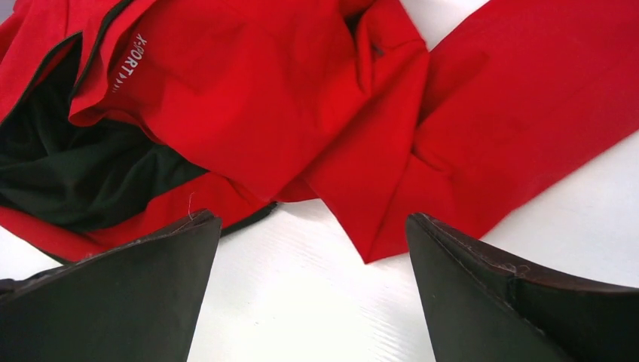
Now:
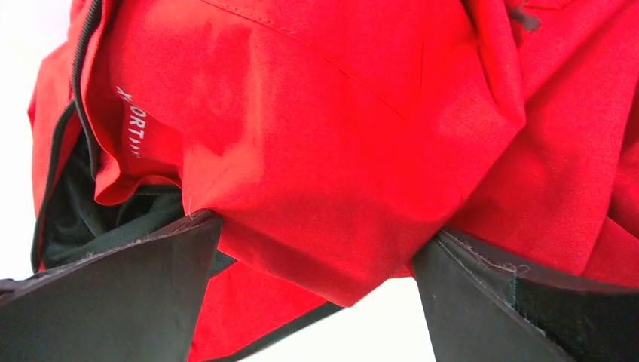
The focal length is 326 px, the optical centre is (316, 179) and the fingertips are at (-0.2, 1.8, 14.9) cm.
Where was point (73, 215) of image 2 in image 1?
[27, 132]
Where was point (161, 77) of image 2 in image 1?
[178, 35]
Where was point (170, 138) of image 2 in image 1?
[151, 79]
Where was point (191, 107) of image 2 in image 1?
[190, 59]
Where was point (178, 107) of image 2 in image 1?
[180, 57]
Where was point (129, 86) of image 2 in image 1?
[149, 35]
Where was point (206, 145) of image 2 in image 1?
[190, 87]
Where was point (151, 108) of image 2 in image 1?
[160, 54]
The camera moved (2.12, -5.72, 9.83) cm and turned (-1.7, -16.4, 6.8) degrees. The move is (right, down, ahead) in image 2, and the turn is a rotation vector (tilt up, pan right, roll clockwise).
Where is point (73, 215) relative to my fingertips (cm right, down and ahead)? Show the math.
In image 1: (27, 132)
Lens distortion: small
With the camera's turn undone = (27, 132) rotated by (1.7, 16.4, -6.8) degrees = (159, 155)
Shift in x = 159 − 73 = 86 px
Pixels from centre = 159 − 316 = -157 px
Depth = (focal length × move right − pixels from centre × move ahead) / shift = (326 × 2.12 − (-157) × 9.83) / 86 = (691.12 − (-1543.31)) / 86 = 2234.43 / 86 = 26.0 cm
Right of the camera ≈ -19.7 cm
Down from the camera ≈ 2.9 cm
From the fingertips = (right, down, depth) − fingertips = (-19.7, 2.9, 26.0) − (-0.2, 1.8, 14.9) = (-19.5, 1.1, 11.1) cm
Between the fingers? no
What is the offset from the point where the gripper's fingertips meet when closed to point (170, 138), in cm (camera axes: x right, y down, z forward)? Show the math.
In image 1: (151, 79)
Lens distortion: small
With the camera's turn undone = (151, 79) rotated by (1.7, 16.4, -6.8) degrees = (245, 92)
Shift in x = 245 − 170 = 75 px
Pixels from centre = 245 − 316 = -71 px
Depth = (focal length × move right − pixels from centre × move ahead) / shift = (326 × 2.12 − (-71) × 9.83) / 75 = (691.12 − (-697.93)) / 75 = 1389.05 / 75 = 18.5 cm
Right of the camera = (x − centre x) × depth / focal length = (170 − 316) × 18.5 / 326 = -8.3 cm
Down from the camera = (y − centre y) × depth / focal length = (138 − 179) × 18.5 / 326 = -2.3 cm
From the fingertips = (right, down, depth) − fingertips = (-8.3, -2.3, 18.5) − (-0.2, 1.8, 14.9) = (-8.1, -4.1, 3.6) cm
Between the fingers? no
